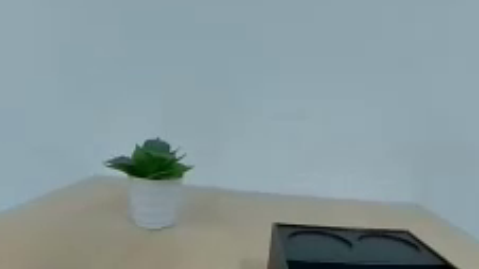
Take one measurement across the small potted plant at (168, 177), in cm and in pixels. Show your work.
Real size ~ 11.4 cm
Opposite edges: (130, 196), (190, 168)
Size in pixels = sqrt((190 - 130)**2 + (196 - 168)**2) = 66 px
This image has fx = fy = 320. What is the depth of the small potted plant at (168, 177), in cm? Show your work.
Depth = focal length * real size / size in pixels = 320 * 11.4 / 66 = 55.3 cm
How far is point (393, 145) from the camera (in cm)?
87.0
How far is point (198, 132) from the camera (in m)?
0.90
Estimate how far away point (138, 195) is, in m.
0.53
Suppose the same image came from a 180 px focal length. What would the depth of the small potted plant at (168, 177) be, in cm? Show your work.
Depth = focal length * real size / size in pixels = 180 * 11.4 / 66 = 31.1 cm
